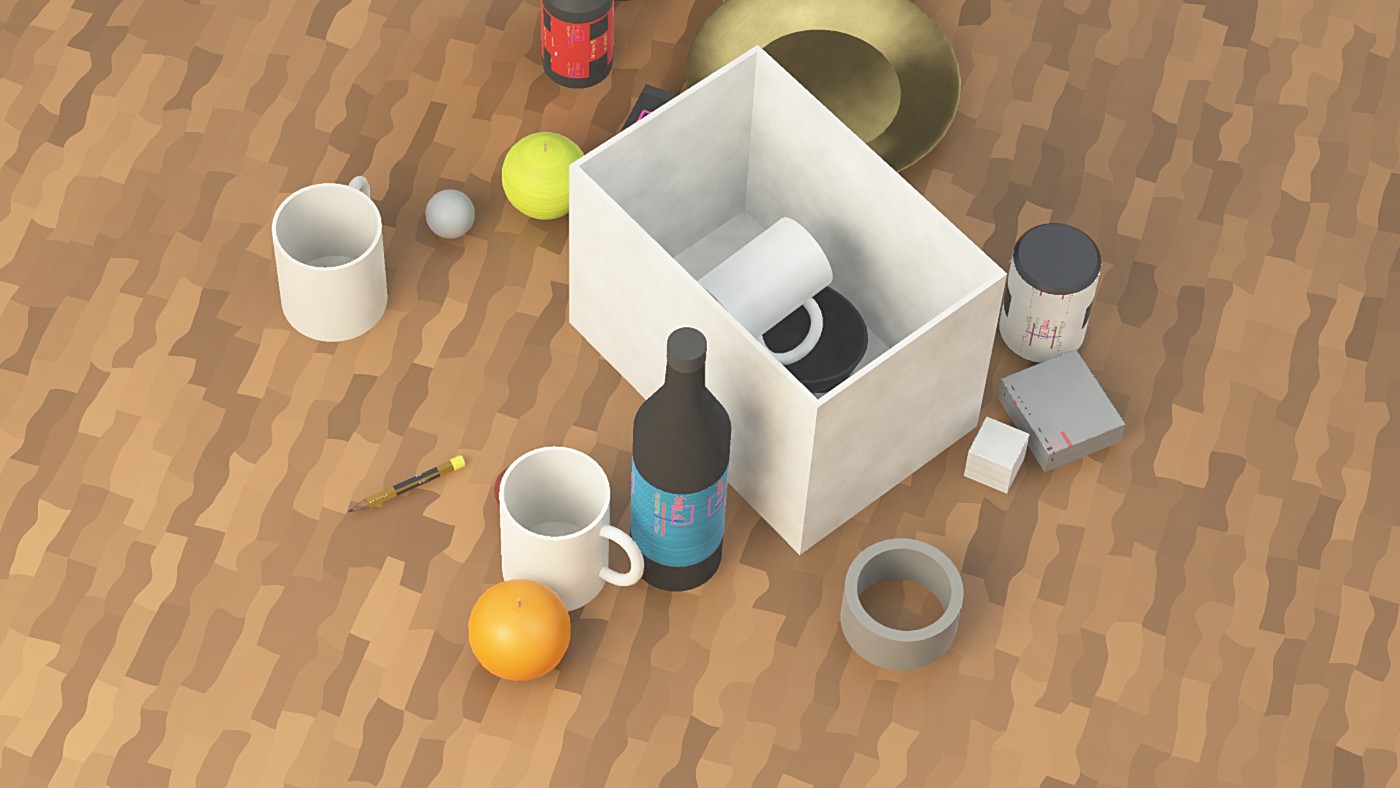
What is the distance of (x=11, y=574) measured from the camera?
2.535 metres

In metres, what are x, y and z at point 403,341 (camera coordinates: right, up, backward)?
(-0.254, 0.045, -2.675)

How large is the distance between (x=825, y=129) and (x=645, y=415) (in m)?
0.321

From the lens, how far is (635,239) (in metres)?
2.486

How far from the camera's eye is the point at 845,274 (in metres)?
2.675

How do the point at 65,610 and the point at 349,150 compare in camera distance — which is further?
the point at 349,150

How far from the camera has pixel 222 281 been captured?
270.4 cm

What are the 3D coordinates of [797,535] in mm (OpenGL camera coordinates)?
(80, -115, -2553)

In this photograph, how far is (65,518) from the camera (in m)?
2.566

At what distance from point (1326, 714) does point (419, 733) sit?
2.376 ft

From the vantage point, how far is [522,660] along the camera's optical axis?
2.447m

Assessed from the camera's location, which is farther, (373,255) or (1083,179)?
(1083,179)

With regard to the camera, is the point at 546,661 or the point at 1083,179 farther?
the point at 1083,179

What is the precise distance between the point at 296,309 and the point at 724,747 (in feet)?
1.753

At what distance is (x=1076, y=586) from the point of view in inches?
100.92

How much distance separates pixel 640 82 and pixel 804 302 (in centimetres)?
36.6

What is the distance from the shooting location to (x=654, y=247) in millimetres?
2467
